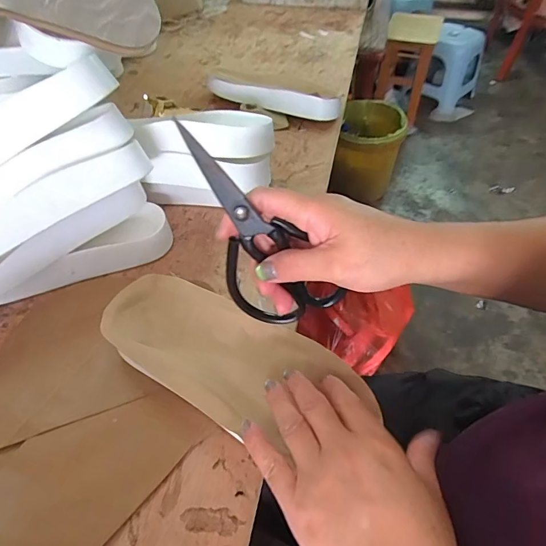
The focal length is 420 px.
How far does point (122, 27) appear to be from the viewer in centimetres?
38.6

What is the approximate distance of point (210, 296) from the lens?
0.37 m

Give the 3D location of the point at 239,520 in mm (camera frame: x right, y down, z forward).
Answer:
(-24, 171, 287)

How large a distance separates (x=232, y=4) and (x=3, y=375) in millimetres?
1010

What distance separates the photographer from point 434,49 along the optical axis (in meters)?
1.86

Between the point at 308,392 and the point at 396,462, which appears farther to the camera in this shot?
the point at 308,392

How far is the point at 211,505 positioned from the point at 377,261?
0.21 metres

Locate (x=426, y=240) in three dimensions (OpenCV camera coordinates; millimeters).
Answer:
(99, -21, 267)

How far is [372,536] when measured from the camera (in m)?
0.21

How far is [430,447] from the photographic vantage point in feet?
0.94

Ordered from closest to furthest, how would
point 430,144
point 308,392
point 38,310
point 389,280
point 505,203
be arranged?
point 389,280, point 308,392, point 38,310, point 505,203, point 430,144

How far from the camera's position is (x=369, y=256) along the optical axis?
25.7 centimetres

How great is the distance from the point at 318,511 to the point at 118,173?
32.0cm

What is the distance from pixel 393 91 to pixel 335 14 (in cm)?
117.7

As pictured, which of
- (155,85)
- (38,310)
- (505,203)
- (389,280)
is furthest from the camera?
(505,203)

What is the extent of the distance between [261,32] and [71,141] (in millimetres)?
665

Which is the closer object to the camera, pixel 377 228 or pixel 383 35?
pixel 377 228

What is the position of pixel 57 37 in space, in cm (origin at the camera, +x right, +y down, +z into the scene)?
(-19.2, -20.9, 36.9)

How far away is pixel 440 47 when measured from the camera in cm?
186.4

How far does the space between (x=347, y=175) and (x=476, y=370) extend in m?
0.75

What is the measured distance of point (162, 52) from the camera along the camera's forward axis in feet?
2.72

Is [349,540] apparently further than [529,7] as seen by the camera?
No

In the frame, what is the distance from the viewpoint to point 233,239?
285 mm
